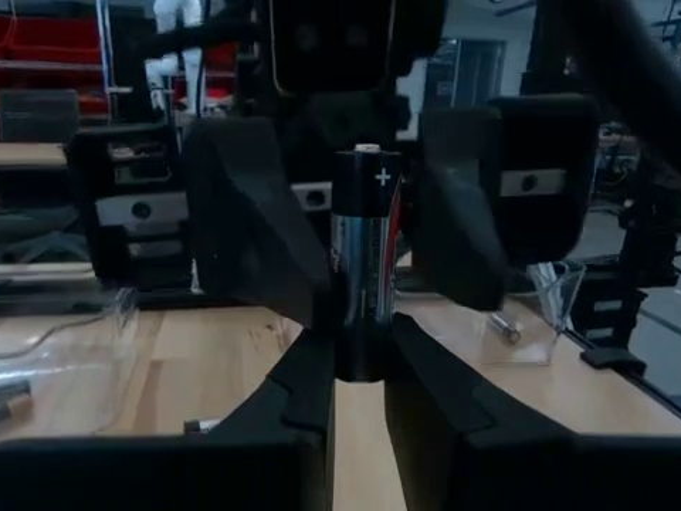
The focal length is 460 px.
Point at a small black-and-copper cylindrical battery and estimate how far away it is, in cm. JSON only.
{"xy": [369, 168], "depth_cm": 9.0}
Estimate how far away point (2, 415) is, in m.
0.360
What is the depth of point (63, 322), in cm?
53.2
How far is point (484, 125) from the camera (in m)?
0.148
